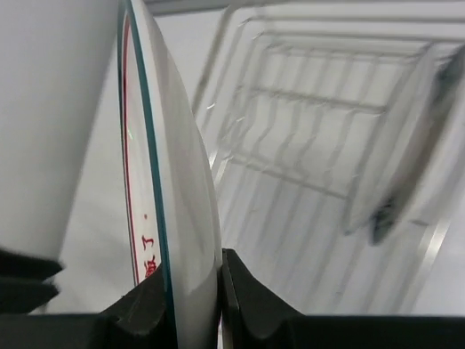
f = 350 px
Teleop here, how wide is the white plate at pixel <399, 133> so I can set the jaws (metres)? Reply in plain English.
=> Somewhere near 0.049 meters.
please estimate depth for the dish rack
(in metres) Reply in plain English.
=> It's 0.482 meters away.
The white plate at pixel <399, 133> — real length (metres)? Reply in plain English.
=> Approximately 0.209 meters.
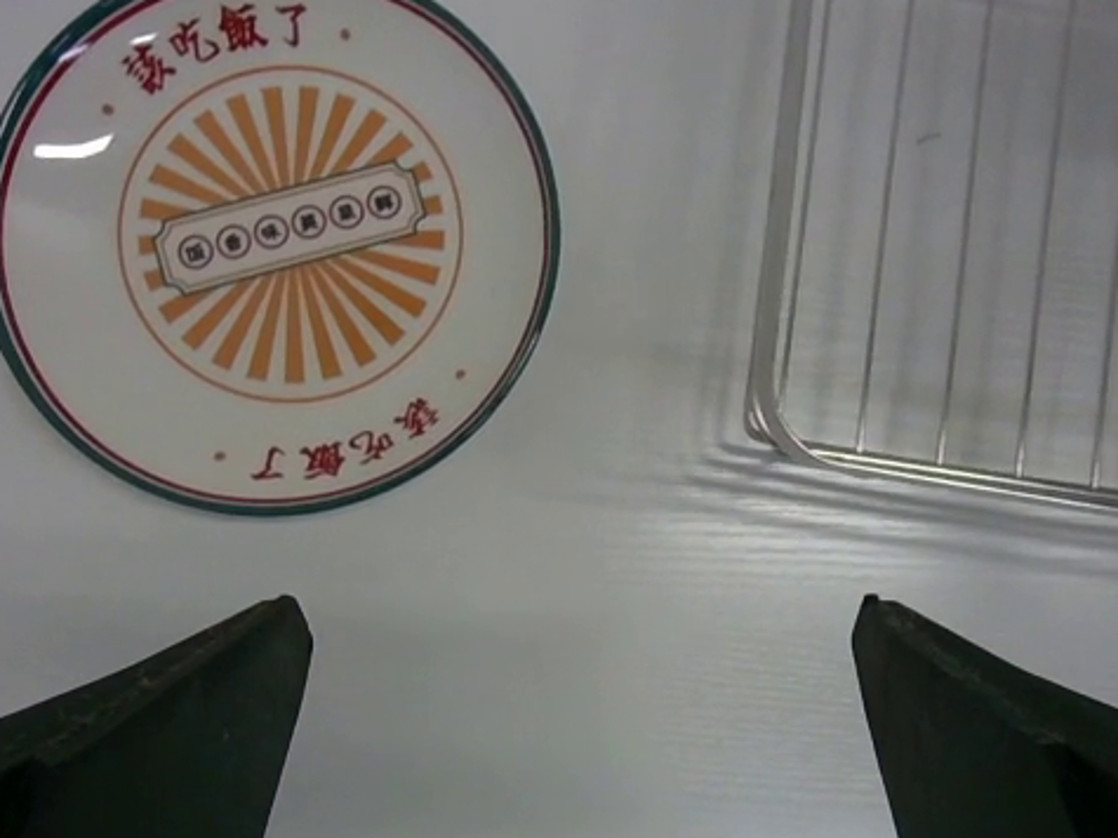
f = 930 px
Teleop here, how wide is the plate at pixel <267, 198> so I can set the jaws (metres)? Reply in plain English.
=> Somewhere near 0.199 meters.
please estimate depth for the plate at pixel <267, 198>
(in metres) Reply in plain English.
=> It's 0.335 meters away.
